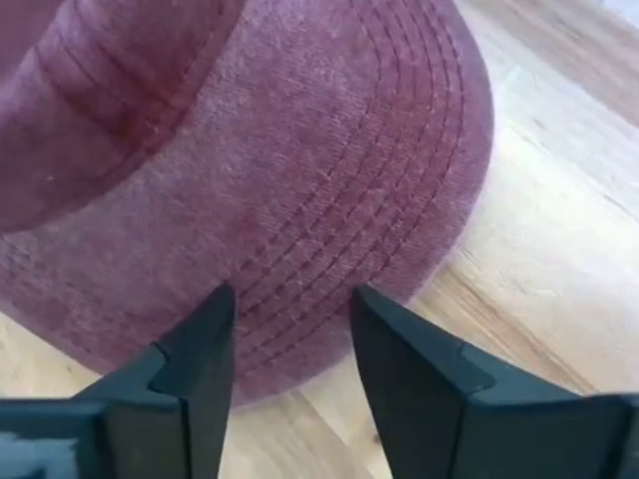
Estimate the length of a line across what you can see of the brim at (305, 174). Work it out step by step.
Real span ≈ 15.3 cm
Edge pixels: (25, 325), (486, 78)
Apparent span = √((486 - 25)² + (325 - 78)²) = 523 px
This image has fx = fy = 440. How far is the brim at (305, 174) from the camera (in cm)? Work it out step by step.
Depth = focal length · real span / apparent span = 440 · 15.3 / 523 = 12.9 cm
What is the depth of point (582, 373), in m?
0.103
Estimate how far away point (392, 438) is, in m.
0.083
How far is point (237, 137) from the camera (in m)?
0.125
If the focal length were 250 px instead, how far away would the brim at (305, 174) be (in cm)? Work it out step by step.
Depth = focal length · real span / apparent span = 250 · 15.3 / 523 = 7.3 cm
